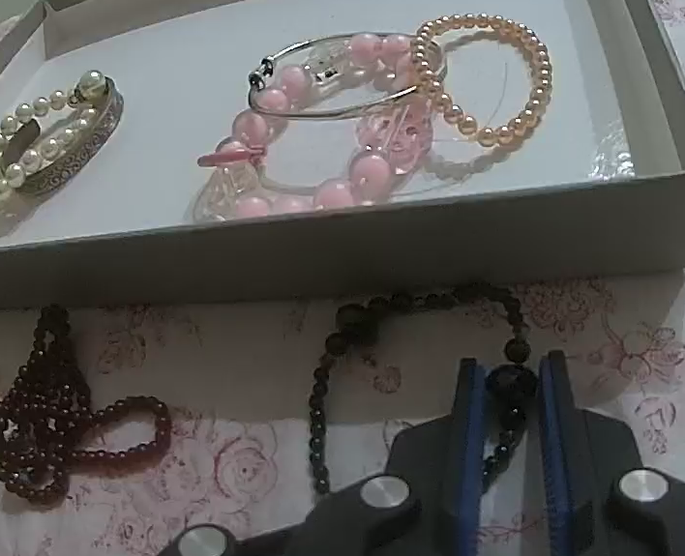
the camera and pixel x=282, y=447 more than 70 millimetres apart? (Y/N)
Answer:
Y
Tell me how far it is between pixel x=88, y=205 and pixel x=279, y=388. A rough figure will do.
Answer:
120 millimetres or so.
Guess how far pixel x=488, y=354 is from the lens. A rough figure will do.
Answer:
It's 132 millimetres away.
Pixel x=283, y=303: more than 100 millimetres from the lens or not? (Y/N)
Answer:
Y
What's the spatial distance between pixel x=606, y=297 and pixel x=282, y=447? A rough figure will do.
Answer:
roughly 84 millimetres
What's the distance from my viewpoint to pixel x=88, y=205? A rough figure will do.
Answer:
It's roughly 214 millimetres from the lens.
